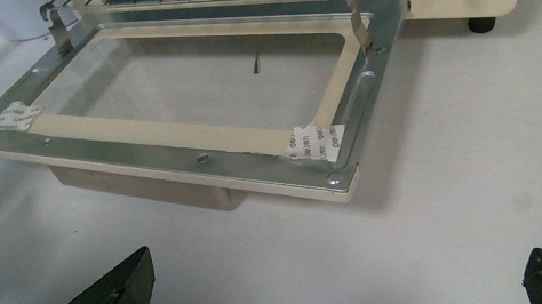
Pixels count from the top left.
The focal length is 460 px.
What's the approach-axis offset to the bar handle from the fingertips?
0.165 metres
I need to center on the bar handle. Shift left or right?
left
